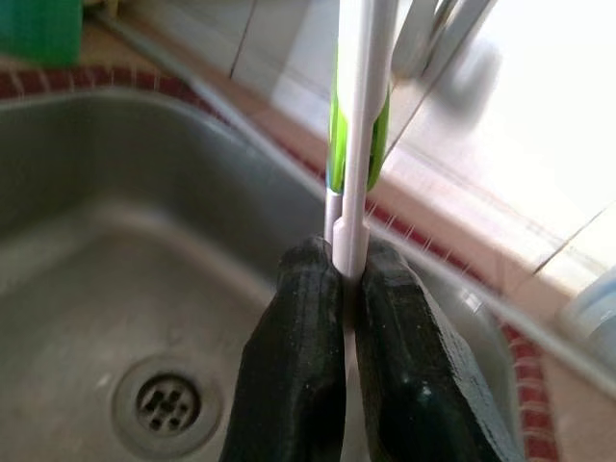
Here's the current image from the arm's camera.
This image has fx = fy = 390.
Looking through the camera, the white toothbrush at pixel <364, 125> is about 7 cm away.
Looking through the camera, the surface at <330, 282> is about 7 cm away.
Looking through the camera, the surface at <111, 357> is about 30 cm away.
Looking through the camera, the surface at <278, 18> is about 37 cm away.
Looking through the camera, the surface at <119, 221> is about 38 cm away.
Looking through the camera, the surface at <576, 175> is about 34 cm away.
